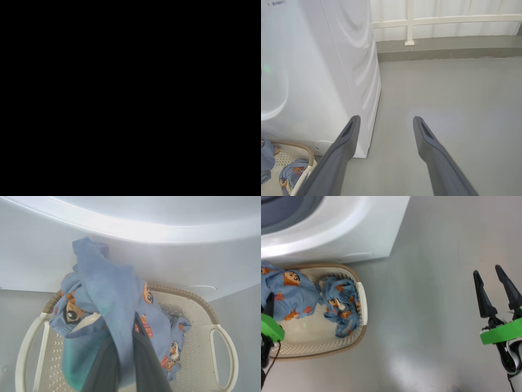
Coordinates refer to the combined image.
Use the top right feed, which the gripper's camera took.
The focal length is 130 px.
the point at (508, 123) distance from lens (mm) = 528
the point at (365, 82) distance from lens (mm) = 420
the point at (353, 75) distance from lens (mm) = 317
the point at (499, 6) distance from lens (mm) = 851
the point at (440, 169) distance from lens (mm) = 65
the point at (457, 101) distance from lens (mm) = 635
